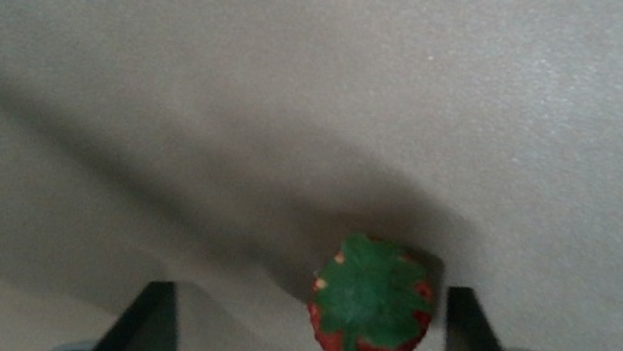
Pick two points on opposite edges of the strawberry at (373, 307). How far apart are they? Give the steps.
Real size ~ 3.0 cm
Edges: (324, 269), (418, 342)
Size in the image = sqrt((418 - 324)**2 + (342 - 269)**2) = 119 px
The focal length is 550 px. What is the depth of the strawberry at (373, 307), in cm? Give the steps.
Depth = focal length * real size / size in the image = 550 * 3.0 / 119 = 13.9 cm
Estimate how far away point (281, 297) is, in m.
0.153
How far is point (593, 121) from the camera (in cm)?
14.3
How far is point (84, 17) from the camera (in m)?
0.133
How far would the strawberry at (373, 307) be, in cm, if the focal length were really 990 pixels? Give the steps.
Depth = focal length * real size / size in the image = 990 * 3.0 / 119 = 25.0 cm
